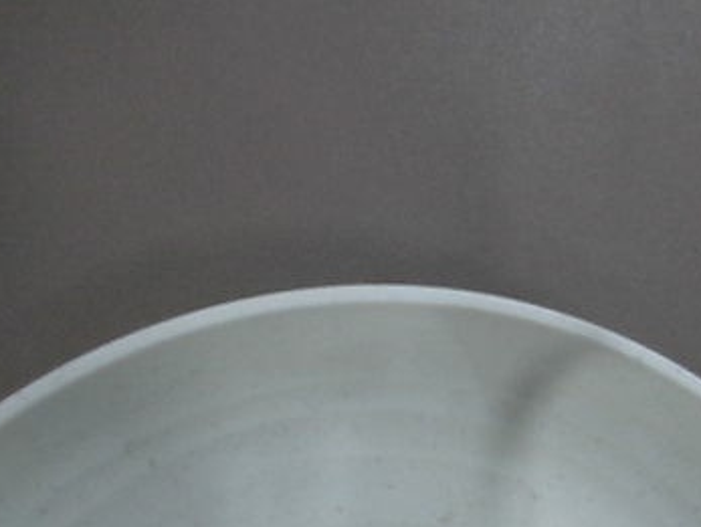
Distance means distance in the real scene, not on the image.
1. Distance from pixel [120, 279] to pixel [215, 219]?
It's about 0.021m.
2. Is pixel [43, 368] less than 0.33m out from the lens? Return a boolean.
true
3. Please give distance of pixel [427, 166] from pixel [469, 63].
Close to 0.023m.
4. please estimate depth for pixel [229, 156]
0.183m from the camera.
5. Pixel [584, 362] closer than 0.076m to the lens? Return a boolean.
false
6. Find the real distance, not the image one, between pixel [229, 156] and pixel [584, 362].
My estimate is 0.077m.
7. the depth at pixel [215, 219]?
About 0.180m from the camera.
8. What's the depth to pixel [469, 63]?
It's roughly 0.191m from the lens.
